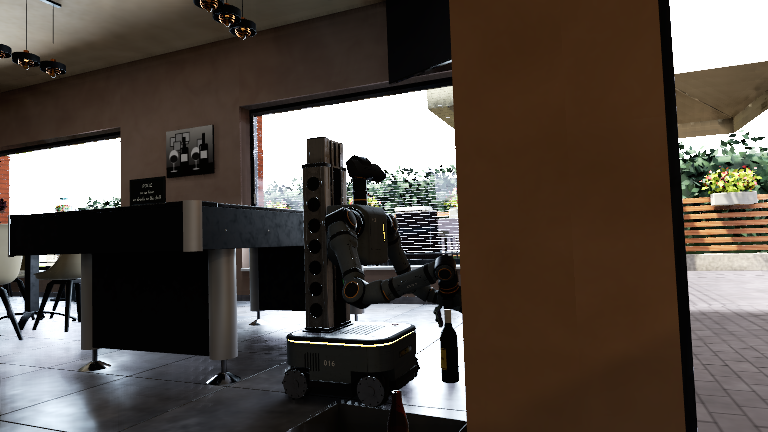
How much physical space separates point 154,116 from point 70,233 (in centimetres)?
443.0

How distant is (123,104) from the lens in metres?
6.371

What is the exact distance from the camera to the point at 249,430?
1.633m

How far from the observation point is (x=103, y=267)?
8.284 feet

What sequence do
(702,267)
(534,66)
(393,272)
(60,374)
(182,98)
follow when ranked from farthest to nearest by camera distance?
(702,267) > (182,98) > (393,272) > (60,374) > (534,66)

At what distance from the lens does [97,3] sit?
4.832 metres

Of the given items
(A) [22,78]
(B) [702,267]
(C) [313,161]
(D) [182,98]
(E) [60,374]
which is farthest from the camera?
(B) [702,267]

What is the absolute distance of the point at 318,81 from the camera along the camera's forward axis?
5.248m

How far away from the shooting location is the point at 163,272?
2.365m

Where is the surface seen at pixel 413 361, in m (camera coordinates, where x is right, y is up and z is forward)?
(0.122, -0.603, 2.046)

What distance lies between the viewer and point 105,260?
252.1cm

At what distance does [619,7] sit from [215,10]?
3.363m

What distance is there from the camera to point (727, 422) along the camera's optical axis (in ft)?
5.146

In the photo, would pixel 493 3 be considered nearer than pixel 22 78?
Yes

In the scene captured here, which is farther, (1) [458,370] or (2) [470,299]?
(1) [458,370]

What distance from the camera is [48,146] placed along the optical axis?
710.9cm

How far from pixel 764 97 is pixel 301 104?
5.431 metres

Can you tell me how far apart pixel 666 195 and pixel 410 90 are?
4165 mm

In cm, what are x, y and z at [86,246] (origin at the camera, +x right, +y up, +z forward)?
(-129.2, -13.2, 214.4)

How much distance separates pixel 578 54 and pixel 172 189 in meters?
5.756

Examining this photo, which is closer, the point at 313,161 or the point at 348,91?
the point at 313,161

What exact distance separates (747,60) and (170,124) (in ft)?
19.618

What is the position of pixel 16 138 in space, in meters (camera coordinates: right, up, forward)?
(-5.359, 1.130, 7.201)
